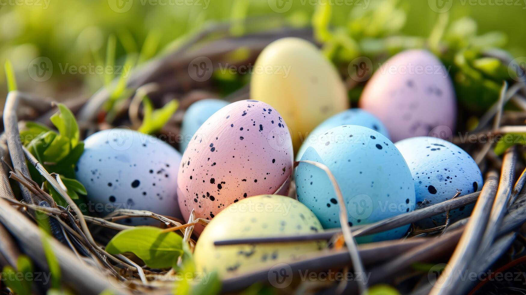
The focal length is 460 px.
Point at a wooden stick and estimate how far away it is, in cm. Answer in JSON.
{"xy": [365, 227], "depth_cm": 16.2}
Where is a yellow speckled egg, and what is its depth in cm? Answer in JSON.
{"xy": [255, 226], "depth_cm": 16.0}
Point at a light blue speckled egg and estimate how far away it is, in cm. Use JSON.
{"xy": [356, 179], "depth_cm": 17.6}
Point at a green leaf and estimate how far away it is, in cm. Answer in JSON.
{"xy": [148, 245], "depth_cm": 16.6}
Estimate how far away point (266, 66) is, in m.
0.265
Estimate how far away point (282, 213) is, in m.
0.165
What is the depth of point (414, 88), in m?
0.250
